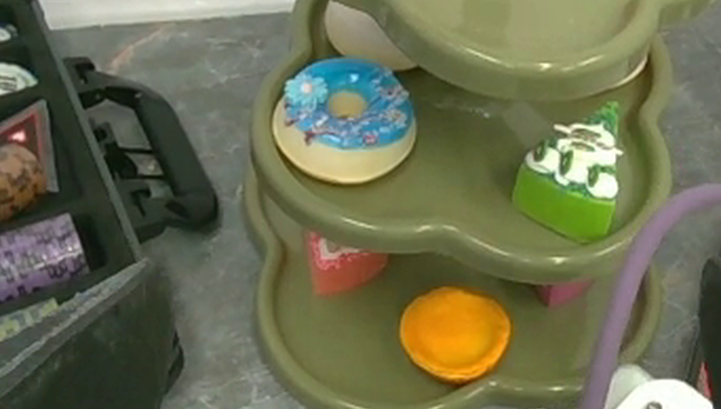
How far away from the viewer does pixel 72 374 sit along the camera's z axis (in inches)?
4.44

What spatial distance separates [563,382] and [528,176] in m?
0.148

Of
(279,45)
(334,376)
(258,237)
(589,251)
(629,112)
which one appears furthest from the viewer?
(279,45)

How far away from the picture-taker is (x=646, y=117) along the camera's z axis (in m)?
0.469

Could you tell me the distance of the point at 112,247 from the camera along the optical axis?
1.710 feet

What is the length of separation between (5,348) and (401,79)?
0.383 m

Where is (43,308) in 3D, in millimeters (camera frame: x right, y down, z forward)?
(-160, 53, 483)

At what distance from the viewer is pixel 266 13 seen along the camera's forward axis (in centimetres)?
73.4

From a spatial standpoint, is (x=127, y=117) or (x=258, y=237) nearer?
(x=258, y=237)

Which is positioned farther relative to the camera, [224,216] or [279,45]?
[279,45]

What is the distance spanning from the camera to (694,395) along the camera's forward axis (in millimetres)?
287

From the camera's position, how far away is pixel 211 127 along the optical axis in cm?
65.3

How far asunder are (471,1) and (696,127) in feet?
1.201

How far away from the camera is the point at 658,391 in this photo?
291 millimetres

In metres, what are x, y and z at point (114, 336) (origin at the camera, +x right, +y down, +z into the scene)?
(-0.033, 0.018, 0.126)

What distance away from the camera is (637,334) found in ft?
1.752

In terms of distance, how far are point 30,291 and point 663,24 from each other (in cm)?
34.8

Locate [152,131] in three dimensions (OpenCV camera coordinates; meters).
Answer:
(-0.136, -0.049, 0.620)

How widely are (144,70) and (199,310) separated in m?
0.218

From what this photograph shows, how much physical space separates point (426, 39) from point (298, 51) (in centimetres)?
16.2

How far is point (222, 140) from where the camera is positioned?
2.117 ft

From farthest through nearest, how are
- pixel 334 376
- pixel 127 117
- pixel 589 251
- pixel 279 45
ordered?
1. pixel 279 45
2. pixel 127 117
3. pixel 334 376
4. pixel 589 251

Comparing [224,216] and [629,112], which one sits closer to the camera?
[629,112]
